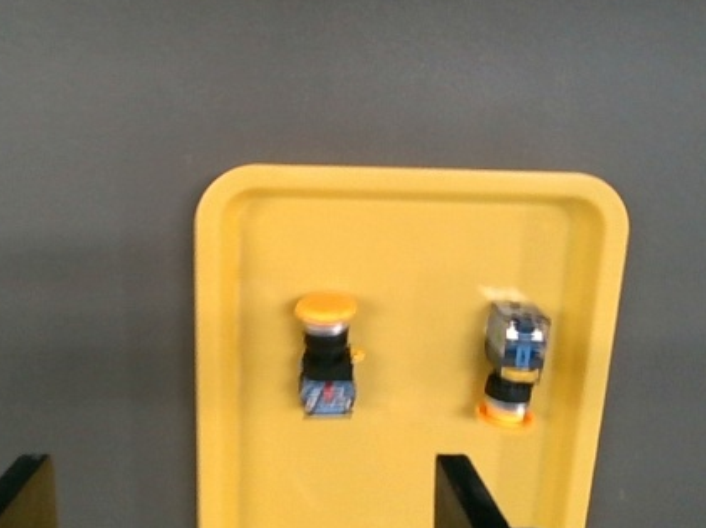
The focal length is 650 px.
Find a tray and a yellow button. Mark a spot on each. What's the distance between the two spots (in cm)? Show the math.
Tray: at (316, 507), depth ≈ 47.4 cm
Yellow button: at (321, 309), depth ≈ 41.8 cm
Gap across the image ≈ 15.0 cm
Depth gap = 47.4 - 41.8 = 5.6 cm
Distance = √(gap across the image² + depth gap²) = √(15.0² + 5.6²) = 16.0 cm
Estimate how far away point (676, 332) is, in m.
0.442
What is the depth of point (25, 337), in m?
0.451
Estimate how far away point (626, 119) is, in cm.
41.0
